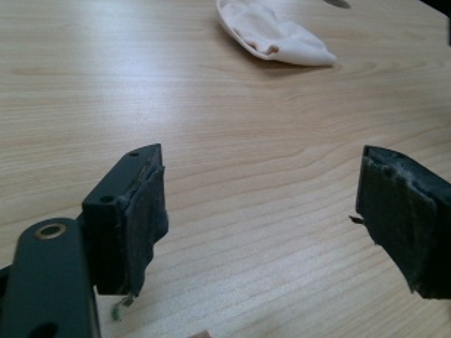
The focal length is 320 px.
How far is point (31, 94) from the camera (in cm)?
16.8
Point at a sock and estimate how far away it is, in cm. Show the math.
Location: (274, 31)
Edge pixels: (216, 7), (323, 65)
Size in pixels = sqrt((323 - 216)^2 + (65 - 7)^2) = 122 px
Actual size: about 10.5 cm
Distance = focal length * actual size / size in pixels = 320 * 10.5 / 122 = 27.5 cm
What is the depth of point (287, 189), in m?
0.164
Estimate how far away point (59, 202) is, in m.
0.128
